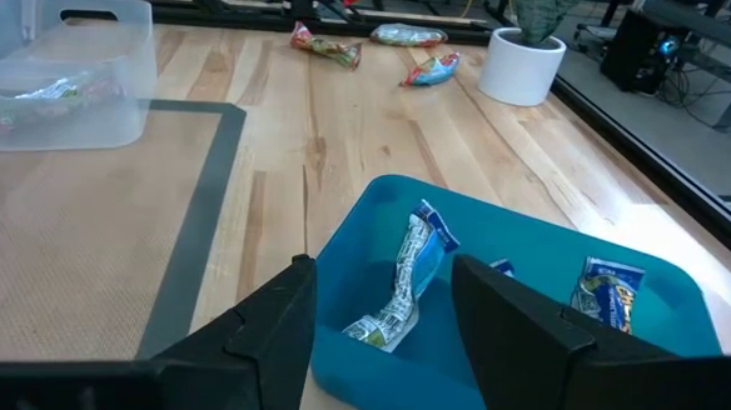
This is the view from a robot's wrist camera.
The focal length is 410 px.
1. how far away is the teal bin @ column 538, row 263 from the camera in this shot
(in centimeters)
25.0
2. how far away is the spot at pixel column 632, row 199 from the camera in this shot
(in centimeters)
40.0
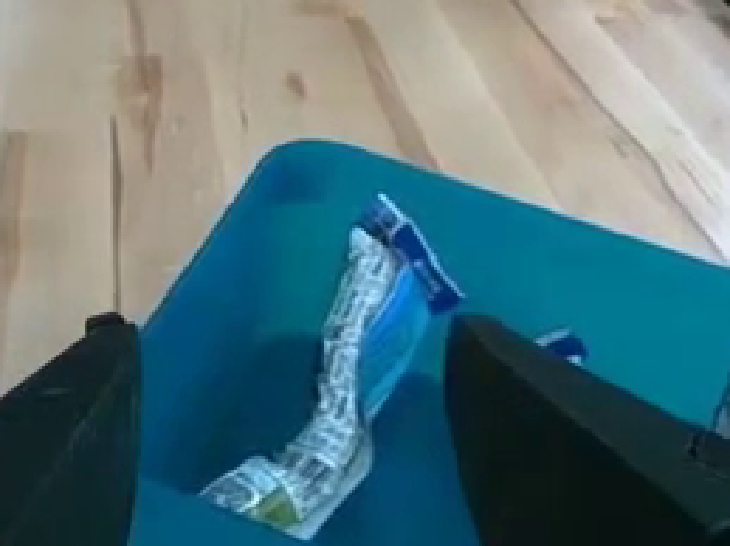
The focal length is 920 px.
3. how far away is the spot at pixel column 314, row 474 from the camera in this shot
(in centimeters)
21.6
4. how far away is the spot at pixel column 601, row 139 from the camera in this shot
(in centimeters)
42.5
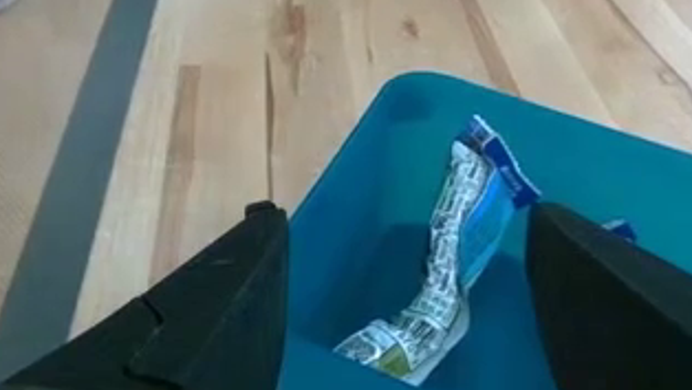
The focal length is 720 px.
5. how far away is the spot at pixel column 655, row 300 from the camera in this shot
(in centimeters)
7.4
6. how far away is the spot at pixel column 499, row 164 from the camera in this shot
(in centimeters)
25.1
